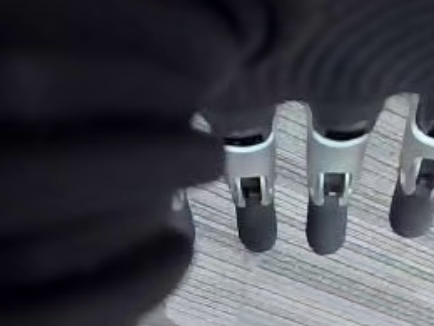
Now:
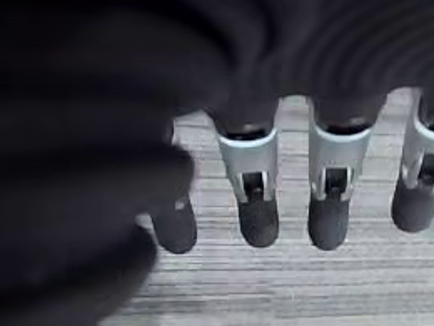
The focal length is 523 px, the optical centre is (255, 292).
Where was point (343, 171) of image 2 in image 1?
on the gripper
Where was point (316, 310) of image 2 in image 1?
[299, 275]
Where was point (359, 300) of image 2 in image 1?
[344, 282]
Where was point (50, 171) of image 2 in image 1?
on the gripper
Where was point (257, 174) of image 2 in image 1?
on the gripper
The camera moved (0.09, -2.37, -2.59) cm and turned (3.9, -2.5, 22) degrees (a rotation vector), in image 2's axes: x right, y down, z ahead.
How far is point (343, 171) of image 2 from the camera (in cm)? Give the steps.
In image 1: it moves with the camera, so can't triangulate
Depth ≈ 17.1 cm
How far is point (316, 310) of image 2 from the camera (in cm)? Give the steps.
In image 1: (299, 275)
Lens distortion: small
Without the rotation = (299, 275) rotated by (-3.9, 2.5, -22) degrees = (319, 290)
Shift in y = 290 - 310 = -20 px
Pixels from centre = 290 - 292 = -2 px
Depth = (focal length * move down - pixels from centre * move ahead) / shift = (523 * (-2.37) - (-2) * (-2.59)) / (-20) = (-1239.51 - 5.18) / (-20) = -1244.69 / (-20) = 62.2 cm
